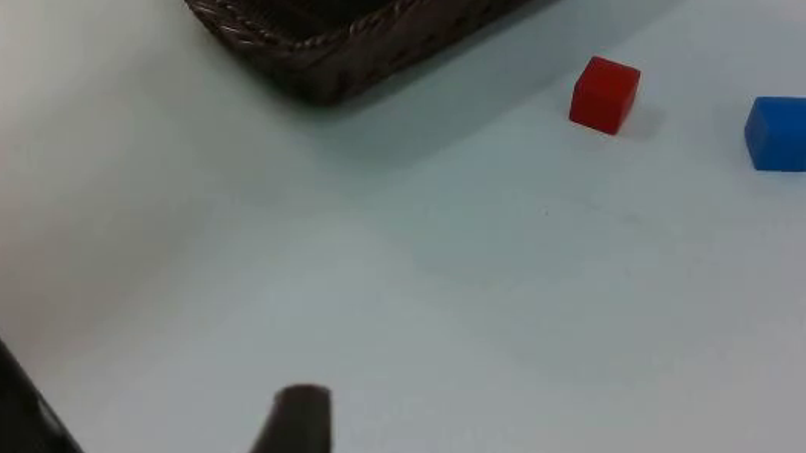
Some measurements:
The red block at pixel column 607, row 88: how wide? Give it in cm. No need to be exact. Number only. -> 3
Please tell me the depth of the red block at pixel column 607, row 88 as seen from the camera. Give it in cm. No need to be exact. Number only. -> 53
